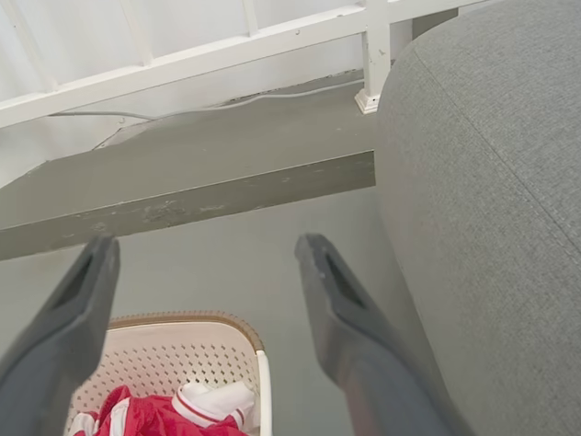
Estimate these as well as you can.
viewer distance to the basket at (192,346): 505 mm
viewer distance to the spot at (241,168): 807 mm
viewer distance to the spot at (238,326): 462 mm
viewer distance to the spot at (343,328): 86 mm
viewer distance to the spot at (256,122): 932 mm
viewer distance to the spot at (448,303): 377 mm
